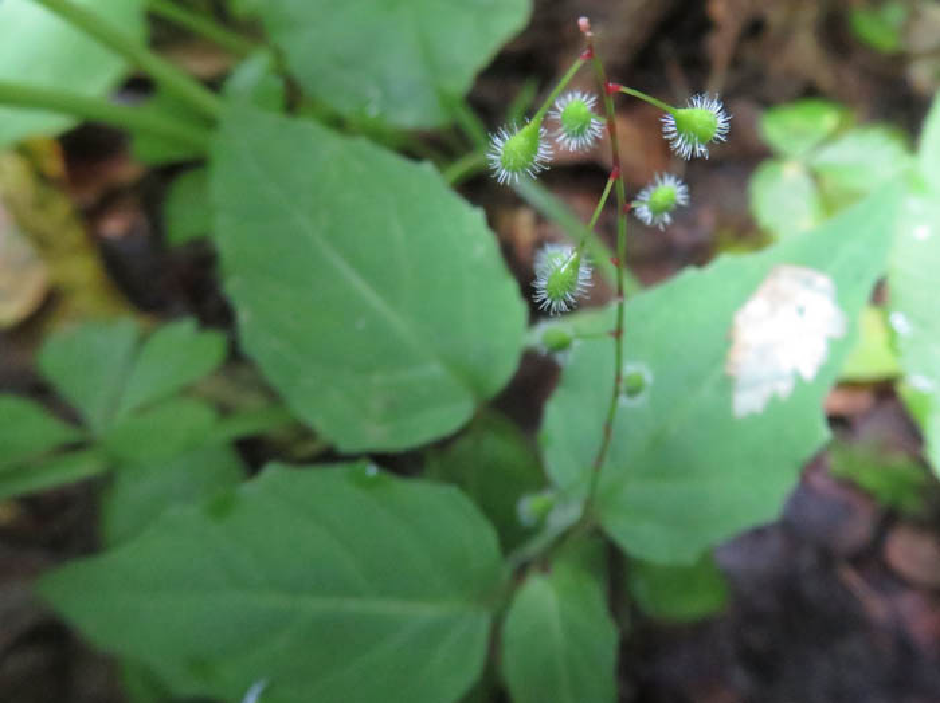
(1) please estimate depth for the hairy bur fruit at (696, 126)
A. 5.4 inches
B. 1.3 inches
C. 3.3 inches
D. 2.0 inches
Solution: C. 3.3 inches
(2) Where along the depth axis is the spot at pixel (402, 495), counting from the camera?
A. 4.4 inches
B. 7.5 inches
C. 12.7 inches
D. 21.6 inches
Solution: A. 4.4 inches
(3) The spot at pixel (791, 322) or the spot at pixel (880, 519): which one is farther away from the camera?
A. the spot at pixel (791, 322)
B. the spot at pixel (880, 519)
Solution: B. the spot at pixel (880, 519)
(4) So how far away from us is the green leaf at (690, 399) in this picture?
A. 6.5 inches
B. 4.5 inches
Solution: B. 4.5 inches
